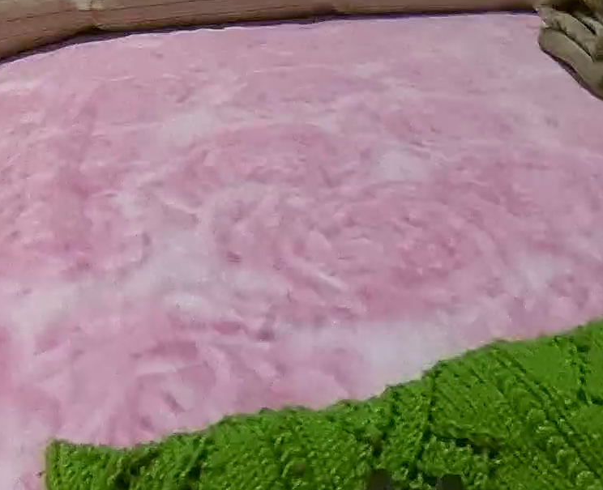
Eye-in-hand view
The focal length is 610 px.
Prompt: closer to camera: the spot at [600, 173] or the spot at [230, 26]?
Response: The spot at [600, 173]

Prompt: The spot at [266, 142] vs the spot at [188, 344]: is the first one farther from the camera? True or false?
Response: True

Prompt: depth from camera for the spot at [59, 434]
Report lengths in inches.
Response: 7.3 inches

Prompt: How far does the camera sit from the spot at [38, 257] (inches)?
Response: 10.9 inches

Prompt: What is the distance between the camera and the spot at [81, 399] (inches)?
Response: 7.8 inches

Prompt: Measure the spot at [188, 344] to the spot at [38, 257], straight line. Report lengths in inches.
Response: 4.2 inches

